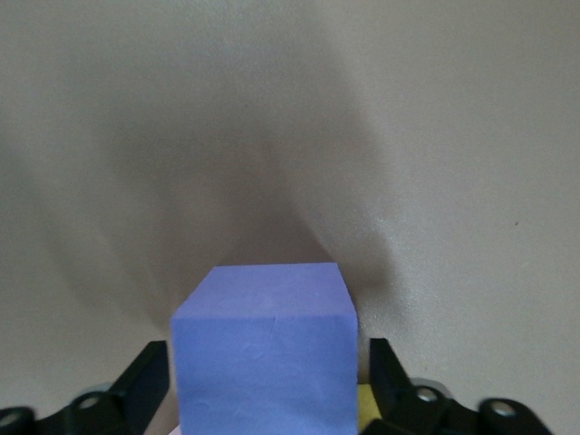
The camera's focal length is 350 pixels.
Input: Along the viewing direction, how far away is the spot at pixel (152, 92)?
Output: 15.7 centimeters
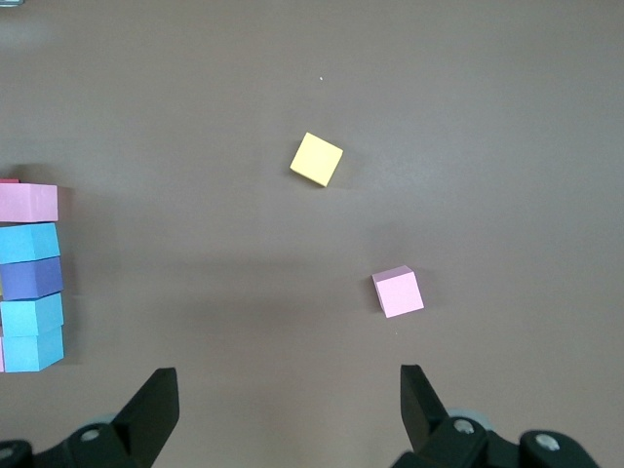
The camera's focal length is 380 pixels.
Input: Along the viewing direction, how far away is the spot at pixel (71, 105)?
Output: 64.6 centimeters
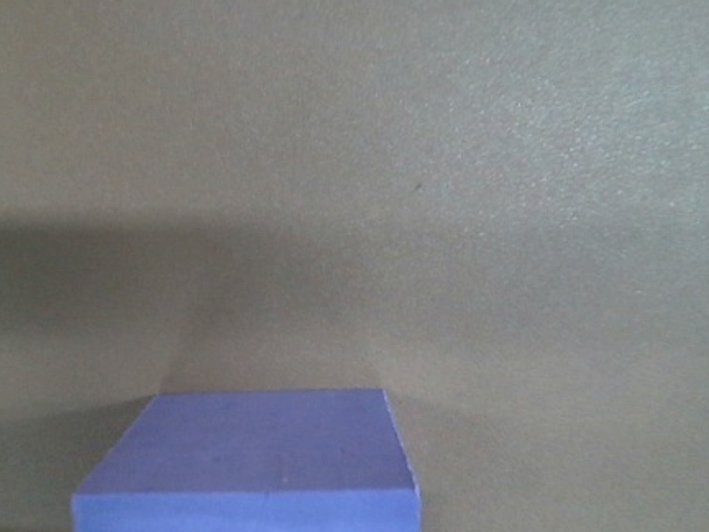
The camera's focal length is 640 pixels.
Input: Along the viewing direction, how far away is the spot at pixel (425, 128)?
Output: 15.8 centimeters
